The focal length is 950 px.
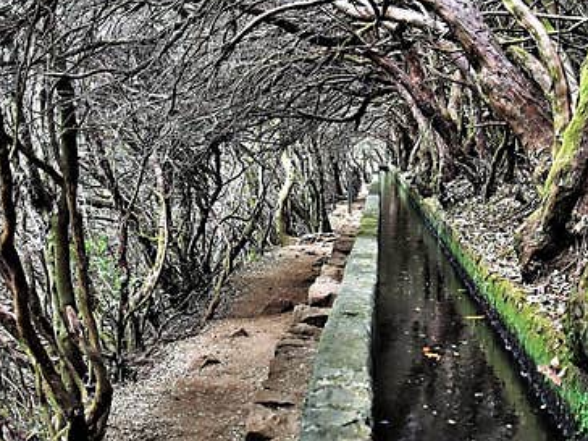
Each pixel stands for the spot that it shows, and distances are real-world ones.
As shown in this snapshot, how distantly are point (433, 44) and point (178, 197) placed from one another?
750 cm

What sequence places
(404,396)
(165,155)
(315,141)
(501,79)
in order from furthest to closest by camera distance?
(315,141) → (165,155) → (501,79) → (404,396)

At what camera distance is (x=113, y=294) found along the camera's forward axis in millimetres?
17687

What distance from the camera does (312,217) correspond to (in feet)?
108

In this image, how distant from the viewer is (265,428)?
7101 mm

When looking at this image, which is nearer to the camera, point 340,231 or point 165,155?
point 165,155

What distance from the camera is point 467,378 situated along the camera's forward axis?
823cm

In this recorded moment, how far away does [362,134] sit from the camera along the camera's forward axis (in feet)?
184

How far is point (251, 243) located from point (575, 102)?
1720cm

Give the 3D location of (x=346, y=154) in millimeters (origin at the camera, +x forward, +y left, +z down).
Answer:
(54401, -3065, -3833)

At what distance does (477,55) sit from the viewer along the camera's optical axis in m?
11.1

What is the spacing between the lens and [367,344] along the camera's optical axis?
806cm

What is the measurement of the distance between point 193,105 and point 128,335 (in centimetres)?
462

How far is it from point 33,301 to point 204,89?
5.64 m

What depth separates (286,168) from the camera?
81.7 feet

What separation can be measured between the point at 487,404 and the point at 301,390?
181 centimetres

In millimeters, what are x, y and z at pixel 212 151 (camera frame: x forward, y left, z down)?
(16915, 1426, -1241)

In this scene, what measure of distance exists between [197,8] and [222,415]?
427 centimetres

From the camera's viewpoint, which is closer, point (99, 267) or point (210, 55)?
point (210, 55)

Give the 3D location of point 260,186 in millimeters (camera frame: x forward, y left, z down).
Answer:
(25629, 863, -926)

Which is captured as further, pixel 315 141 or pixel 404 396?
pixel 315 141

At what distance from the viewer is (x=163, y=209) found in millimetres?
12978

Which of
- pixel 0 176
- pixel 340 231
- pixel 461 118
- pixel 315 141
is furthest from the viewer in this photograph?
pixel 315 141
